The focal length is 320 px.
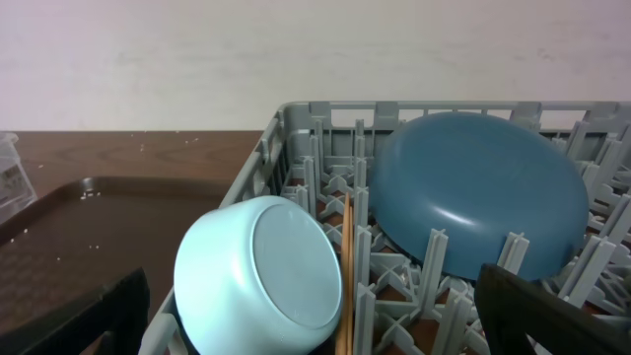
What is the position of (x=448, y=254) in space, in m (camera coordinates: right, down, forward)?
(0.107, 0.062, 0.251)

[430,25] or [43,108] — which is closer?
[430,25]

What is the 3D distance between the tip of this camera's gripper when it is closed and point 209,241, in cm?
11.0

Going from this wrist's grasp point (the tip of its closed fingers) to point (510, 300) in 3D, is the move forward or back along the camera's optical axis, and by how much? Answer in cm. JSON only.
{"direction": "back", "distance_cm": 1.8}

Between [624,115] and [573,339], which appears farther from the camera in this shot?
[624,115]

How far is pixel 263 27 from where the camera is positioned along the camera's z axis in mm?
538

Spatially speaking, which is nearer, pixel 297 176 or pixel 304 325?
pixel 304 325

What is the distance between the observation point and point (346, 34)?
0.531m

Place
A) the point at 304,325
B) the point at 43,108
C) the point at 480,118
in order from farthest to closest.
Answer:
1. the point at 43,108
2. the point at 480,118
3. the point at 304,325

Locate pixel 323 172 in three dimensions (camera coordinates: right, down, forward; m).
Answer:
(0.016, -0.005, 0.457)

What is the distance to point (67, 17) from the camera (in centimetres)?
56.2

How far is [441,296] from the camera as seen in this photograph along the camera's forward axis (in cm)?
27.1

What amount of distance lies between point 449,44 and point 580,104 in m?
0.206

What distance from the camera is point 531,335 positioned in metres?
0.069

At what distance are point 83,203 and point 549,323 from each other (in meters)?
0.512

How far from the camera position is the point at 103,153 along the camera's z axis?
570mm

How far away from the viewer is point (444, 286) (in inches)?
10.55

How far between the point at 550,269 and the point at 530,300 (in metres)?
0.227

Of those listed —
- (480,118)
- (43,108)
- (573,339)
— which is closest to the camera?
(573,339)

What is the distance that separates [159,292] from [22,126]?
0.654 metres

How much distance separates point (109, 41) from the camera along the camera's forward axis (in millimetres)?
575

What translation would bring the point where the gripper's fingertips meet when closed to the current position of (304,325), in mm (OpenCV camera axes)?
(-4, 47, 80)

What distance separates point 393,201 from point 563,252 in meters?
0.133

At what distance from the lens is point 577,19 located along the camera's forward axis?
493mm

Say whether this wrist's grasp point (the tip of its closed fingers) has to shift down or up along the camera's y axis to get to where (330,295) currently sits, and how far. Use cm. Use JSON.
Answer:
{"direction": "down", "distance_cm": 4.2}

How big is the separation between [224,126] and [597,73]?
2.170ft

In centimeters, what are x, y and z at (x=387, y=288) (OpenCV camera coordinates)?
(6.7, 10.0, 28.3)
